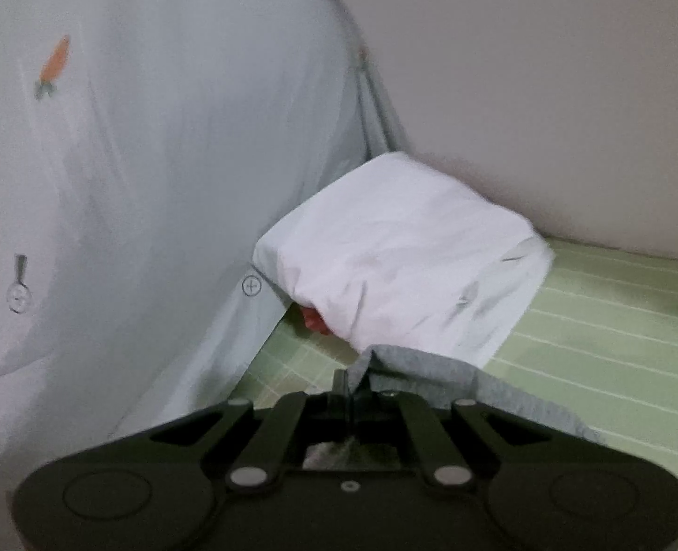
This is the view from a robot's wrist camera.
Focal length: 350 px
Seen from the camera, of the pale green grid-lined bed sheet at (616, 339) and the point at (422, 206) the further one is the point at (422, 206).
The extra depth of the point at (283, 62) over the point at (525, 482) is 0.32 meters.
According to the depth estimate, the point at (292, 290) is 0.41 meters from the camera.
